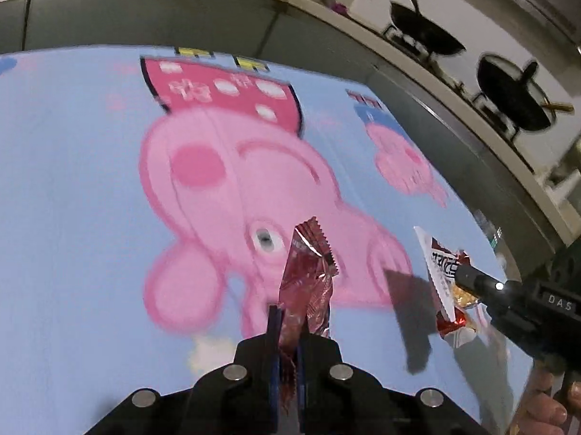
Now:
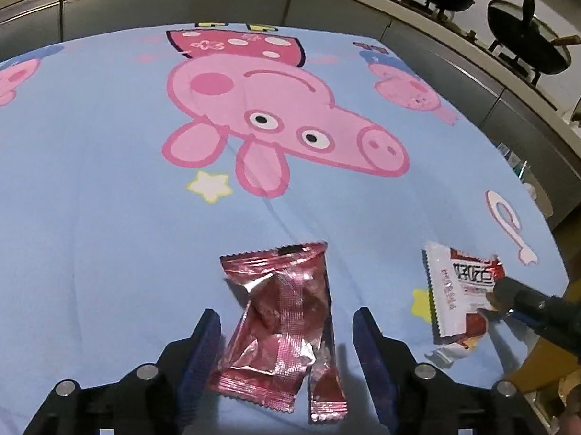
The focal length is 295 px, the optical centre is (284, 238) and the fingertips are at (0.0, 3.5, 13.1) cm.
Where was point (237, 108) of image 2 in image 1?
[234, 217]
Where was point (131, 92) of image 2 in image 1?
[91, 170]
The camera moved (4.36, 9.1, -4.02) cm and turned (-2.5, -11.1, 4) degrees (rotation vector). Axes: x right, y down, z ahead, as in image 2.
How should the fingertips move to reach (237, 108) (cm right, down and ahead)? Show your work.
Same point in image 1: (234, 217)
Lens distortion: too large to triangulate
Depth by eye ≈ 23.4 cm
Right of the camera ≈ -4.1 cm
Down from the camera ≈ -11.2 cm
From the fingertips = (right, down, depth) − fingertips = (-4.1, -11.2, 23.4) − (0.0, 3.5, 13.1) = (-4.1, -14.7, 10.3) cm
Between the fingers? no
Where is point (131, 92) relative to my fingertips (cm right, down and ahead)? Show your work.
Same point in image 1: (91, 170)
Lens distortion: too large to triangulate
Depth by eye ≈ 22.0 cm
Right of the camera ≈ -14.1 cm
Down from the camera ≈ -13.5 cm
From the fingertips = (right, down, depth) − fingertips = (-14.1, -13.5, 22.0) − (0.0, 3.5, 13.1) = (-14.1, -17.0, 8.9) cm
Between the fingers? no
